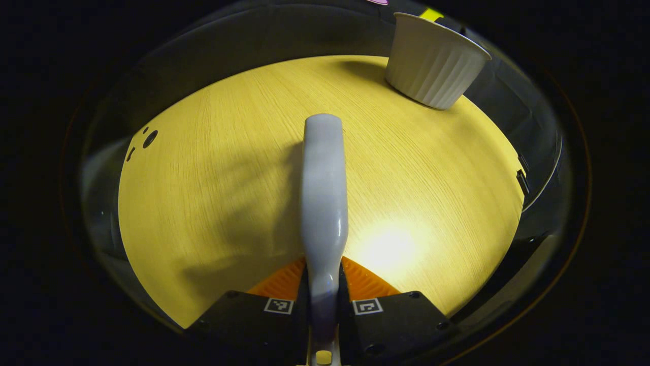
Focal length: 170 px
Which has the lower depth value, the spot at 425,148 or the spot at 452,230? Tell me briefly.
the spot at 452,230

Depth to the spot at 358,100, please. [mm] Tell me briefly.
Roughly 224 mm from the viewpoint.

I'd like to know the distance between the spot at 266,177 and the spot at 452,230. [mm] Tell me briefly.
roughly 236 mm

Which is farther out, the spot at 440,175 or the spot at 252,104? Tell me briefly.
That's the spot at 252,104.

